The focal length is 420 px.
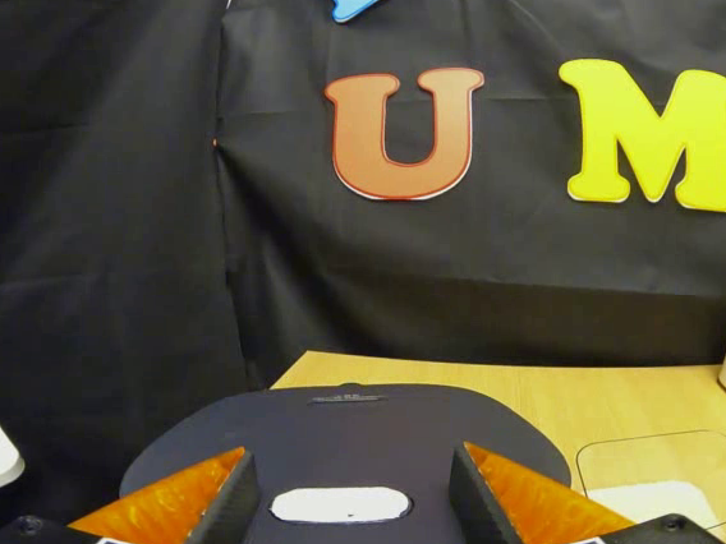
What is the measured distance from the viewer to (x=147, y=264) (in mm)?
760

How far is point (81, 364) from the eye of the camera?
67.2 centimetres

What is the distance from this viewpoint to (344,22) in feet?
2.279

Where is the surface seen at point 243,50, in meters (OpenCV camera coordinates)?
(-0.272, -0.580, 0.774)

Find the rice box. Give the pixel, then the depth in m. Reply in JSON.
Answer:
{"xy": [662, 476], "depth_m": 0.311}

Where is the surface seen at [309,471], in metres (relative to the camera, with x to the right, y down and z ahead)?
(-0.021, 0.089, 0.141)

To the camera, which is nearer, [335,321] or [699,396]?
[699,396]

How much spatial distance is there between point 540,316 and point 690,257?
0.296 metres

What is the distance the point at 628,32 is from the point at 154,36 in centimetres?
92.0

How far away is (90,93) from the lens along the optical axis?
59.5 centimetres

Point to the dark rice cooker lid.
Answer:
(344, 424)

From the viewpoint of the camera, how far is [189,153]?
787 millimetres

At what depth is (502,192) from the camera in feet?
2.047

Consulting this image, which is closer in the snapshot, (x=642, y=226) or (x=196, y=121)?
(x=642, y=226)

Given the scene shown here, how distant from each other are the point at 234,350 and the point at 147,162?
52.4cm

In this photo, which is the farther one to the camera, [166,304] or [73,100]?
[166,304]

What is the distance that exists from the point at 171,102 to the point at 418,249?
627 mm

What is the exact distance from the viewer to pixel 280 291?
839 millimetres

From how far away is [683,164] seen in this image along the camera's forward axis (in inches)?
18.74
